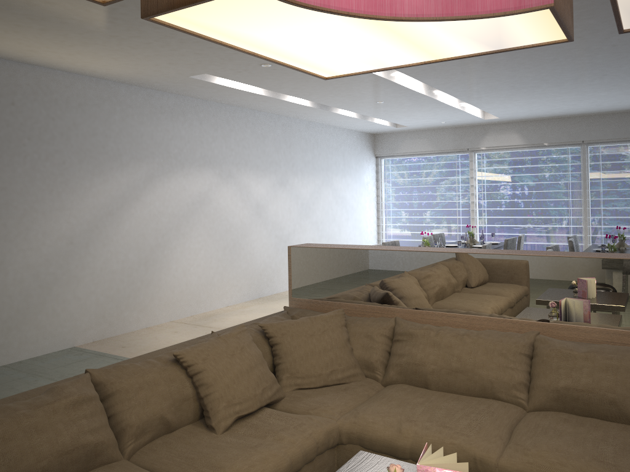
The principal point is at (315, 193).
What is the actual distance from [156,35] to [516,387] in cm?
323

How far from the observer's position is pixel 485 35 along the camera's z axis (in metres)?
2.05

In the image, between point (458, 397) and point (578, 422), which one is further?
point (458, 397)

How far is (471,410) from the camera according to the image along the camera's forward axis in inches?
89.4

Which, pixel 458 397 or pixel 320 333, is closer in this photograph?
pixel 458 397

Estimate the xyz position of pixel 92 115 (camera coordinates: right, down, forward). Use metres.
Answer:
(-2.11, -0.74, 5.16)

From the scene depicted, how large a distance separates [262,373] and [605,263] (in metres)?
1.62

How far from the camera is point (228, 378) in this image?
2.24 meters

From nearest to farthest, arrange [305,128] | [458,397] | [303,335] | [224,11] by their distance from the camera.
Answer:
[224,11], [458,397], [303,335], [305,128]

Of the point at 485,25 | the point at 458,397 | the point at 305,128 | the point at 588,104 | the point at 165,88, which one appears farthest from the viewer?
the point at 305,128

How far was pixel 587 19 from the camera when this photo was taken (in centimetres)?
376

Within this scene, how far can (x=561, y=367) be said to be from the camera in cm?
227

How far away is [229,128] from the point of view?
6.81 meters

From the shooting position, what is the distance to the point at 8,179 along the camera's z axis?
4.48 meters

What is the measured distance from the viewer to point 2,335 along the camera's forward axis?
4.41 meters

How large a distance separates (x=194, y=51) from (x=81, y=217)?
6.35 ft

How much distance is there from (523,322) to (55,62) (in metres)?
4.14

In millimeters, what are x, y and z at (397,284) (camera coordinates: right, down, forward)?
(455, 505, 3016)

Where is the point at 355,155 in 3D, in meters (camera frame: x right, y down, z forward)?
(0.71, -0.66, 9.60)

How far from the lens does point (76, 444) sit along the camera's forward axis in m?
1.76

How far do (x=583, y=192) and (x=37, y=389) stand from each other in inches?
326

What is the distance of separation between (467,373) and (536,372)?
0.94 feet

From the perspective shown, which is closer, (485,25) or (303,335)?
(485,25)
